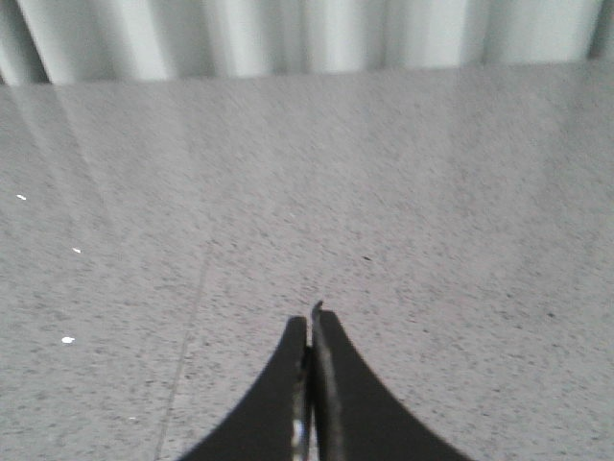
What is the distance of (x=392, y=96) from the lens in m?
0.57

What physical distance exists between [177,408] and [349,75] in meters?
0.48

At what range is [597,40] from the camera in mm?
634

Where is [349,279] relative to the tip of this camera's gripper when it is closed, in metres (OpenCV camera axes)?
(0.030, 0.012, 0.224)

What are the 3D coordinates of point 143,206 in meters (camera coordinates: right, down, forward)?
(-0.143, -0.011, 0.422)

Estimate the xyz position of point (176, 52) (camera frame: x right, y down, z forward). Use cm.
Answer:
(-17.0, -22.2, 63.2)

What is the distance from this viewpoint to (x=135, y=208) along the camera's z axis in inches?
16.53

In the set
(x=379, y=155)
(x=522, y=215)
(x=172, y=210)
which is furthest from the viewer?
(x=379, y=155)

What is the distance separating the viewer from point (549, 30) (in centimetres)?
61.1

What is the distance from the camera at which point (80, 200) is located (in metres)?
0.43

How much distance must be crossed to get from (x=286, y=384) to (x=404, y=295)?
25.7 cm

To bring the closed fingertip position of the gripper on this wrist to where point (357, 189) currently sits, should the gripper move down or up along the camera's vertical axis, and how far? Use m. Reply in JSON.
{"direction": "up", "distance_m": 0.059}

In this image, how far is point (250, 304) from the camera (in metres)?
0.33

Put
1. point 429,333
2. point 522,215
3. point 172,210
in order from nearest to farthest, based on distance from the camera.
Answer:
point 429,333 < point 522,215 < point 172,210

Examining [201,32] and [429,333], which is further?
[201,32]

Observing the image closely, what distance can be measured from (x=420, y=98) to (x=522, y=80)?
0.448 ft

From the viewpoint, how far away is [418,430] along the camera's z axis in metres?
0.07

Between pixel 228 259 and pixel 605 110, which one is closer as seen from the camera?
pixel 228 259

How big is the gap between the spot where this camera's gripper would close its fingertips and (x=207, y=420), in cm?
17.6

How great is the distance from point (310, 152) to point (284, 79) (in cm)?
19.0

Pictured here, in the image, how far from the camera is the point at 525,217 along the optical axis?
0.39 metres

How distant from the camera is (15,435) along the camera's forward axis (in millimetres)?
262

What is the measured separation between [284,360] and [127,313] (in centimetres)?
26.7

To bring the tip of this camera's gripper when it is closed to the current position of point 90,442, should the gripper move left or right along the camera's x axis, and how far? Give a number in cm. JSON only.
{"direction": "left", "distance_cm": 11.8}

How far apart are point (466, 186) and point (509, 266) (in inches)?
3.97

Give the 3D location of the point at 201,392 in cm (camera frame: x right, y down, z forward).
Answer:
(-5.9, 10.1, 27.7)
